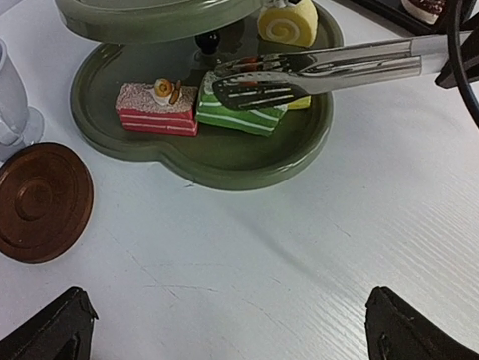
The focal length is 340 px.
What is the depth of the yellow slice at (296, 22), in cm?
34.6
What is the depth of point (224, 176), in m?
0.256
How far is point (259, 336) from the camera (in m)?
0.200
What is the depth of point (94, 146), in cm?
27.7
